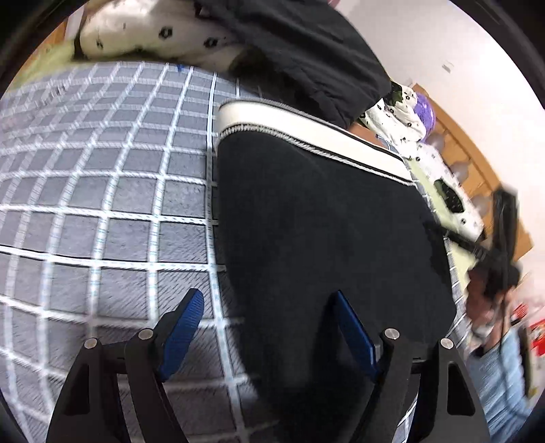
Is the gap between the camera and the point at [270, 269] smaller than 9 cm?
No.

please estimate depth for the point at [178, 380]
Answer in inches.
That's 3.6 in.

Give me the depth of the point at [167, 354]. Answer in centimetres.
6.3 cm from the camera.

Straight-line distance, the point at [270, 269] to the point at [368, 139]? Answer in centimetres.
Roughly 46.9 cm.

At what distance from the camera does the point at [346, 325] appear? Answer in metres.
It's roughly 0.095 m from the lens.

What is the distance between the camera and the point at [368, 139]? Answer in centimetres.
The depth is 42.8 cm.

